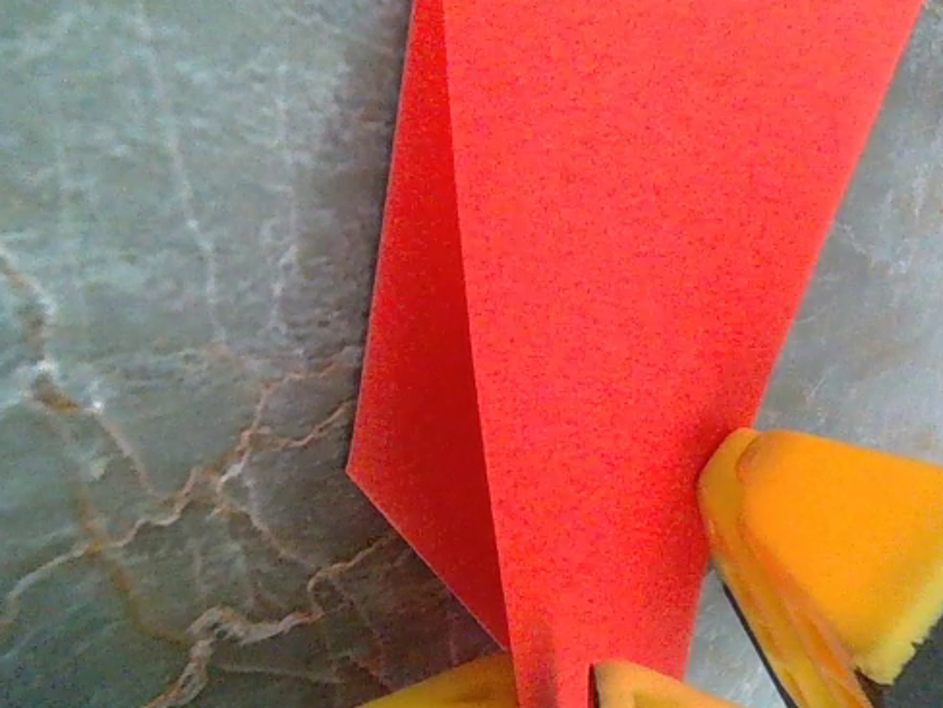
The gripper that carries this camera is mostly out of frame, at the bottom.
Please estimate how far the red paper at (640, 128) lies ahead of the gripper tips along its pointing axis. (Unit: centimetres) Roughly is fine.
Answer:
3
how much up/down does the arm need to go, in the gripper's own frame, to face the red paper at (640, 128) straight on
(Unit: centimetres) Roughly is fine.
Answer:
up by 6
